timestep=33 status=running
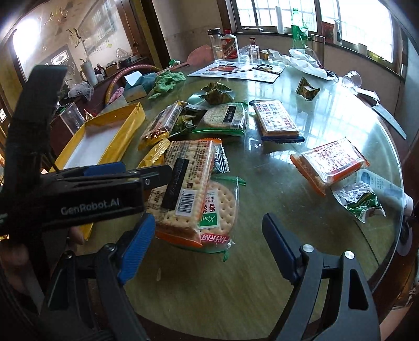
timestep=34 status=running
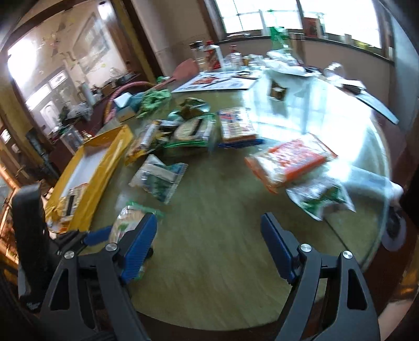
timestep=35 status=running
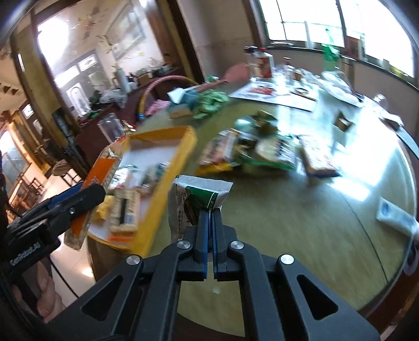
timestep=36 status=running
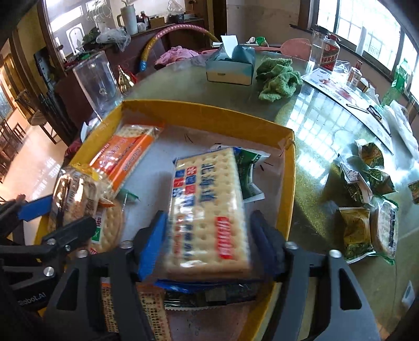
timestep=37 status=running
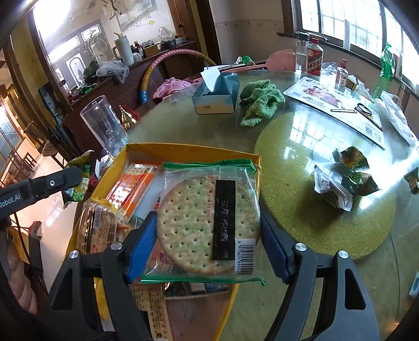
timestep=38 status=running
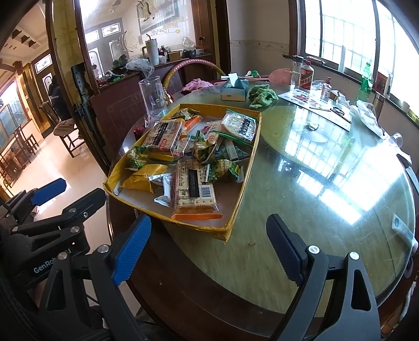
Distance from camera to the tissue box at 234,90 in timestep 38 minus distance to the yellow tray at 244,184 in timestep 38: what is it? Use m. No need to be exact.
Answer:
0.26
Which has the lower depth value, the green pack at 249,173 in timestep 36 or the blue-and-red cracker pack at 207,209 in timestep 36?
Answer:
blue-and-red cracker pack
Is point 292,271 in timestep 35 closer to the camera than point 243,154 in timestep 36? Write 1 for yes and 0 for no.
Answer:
1
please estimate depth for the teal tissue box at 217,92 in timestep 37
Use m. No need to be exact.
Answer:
0.30
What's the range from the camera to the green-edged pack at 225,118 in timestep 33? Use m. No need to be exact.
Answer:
0.26
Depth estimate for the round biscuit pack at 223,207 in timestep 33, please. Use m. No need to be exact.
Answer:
0.16
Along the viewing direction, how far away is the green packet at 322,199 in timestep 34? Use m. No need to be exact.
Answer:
0.15
